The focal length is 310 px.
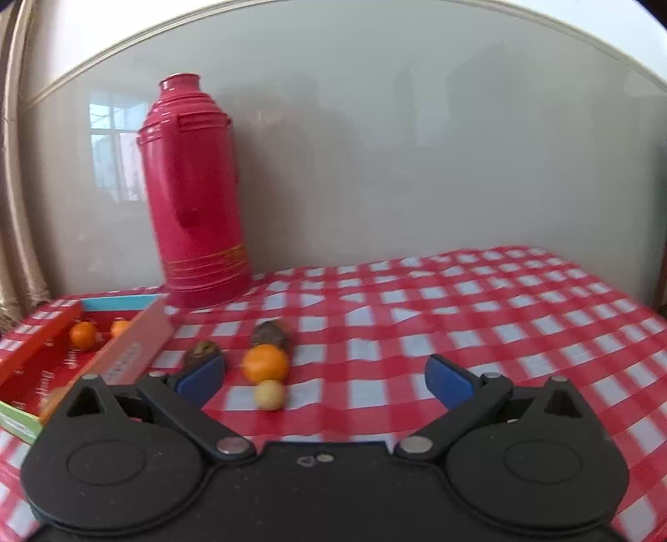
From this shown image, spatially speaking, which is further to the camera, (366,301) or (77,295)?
(77,295)

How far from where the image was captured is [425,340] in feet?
0.999

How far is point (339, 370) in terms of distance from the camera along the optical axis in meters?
0.278

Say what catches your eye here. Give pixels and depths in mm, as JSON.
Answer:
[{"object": "dark brownish fruit", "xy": [271, 333], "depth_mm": 294}, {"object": "small pale yellow round fruit", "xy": [271, 394], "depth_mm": 229}]

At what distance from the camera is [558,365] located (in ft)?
0.740

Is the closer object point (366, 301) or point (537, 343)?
point (537, 343)

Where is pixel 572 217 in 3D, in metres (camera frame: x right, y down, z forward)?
(0.549, -0.145, 0.519)

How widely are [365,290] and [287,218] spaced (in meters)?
0.206

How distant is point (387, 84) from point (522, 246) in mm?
408

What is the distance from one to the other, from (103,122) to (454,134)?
700 millimetres

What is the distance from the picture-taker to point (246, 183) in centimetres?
51.8

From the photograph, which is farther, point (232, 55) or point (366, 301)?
point (232, 55)

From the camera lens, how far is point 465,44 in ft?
1.341

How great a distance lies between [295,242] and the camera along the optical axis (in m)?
0.555

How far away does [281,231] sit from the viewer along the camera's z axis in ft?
1.798

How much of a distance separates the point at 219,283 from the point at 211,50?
1.411 feet

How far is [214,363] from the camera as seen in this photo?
4.65 inches

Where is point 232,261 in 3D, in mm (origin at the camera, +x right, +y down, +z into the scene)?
(-137, -33, 447)
